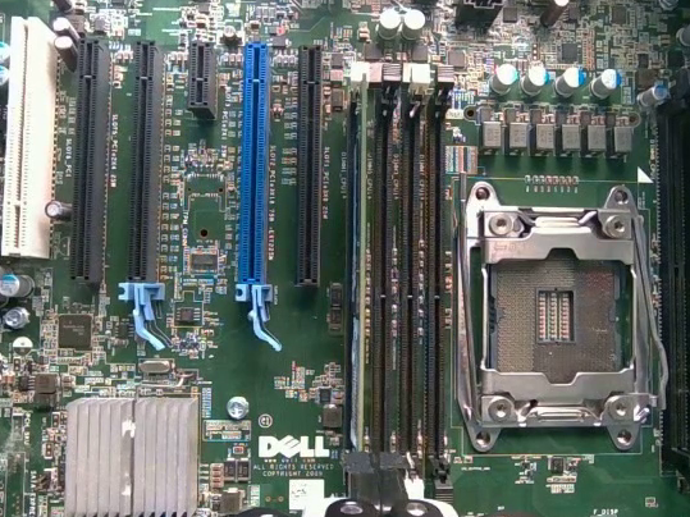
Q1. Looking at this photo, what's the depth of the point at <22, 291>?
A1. It's 18.6 cm away.

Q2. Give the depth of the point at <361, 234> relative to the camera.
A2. The depth is 18.8 cm.

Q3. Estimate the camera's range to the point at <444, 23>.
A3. Roughly 20.5 cm.

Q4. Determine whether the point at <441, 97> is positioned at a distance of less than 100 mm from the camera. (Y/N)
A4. N

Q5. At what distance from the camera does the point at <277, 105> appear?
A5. Looks like 20.0 cm.

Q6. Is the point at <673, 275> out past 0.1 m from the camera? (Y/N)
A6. Y

